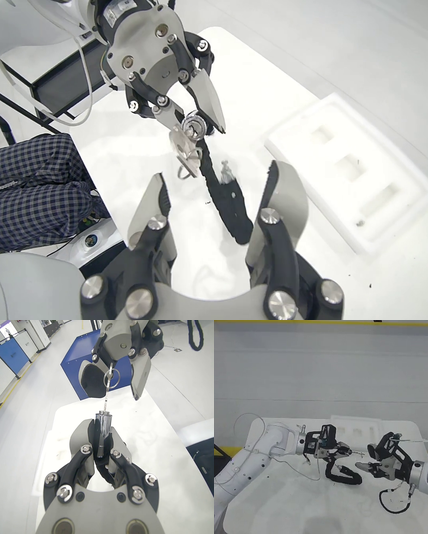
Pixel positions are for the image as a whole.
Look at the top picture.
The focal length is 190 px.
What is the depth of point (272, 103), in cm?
49.4
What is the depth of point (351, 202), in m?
0.36
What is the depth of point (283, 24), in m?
1.41
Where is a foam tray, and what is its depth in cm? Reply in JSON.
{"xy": [405, 183], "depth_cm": 34.9}
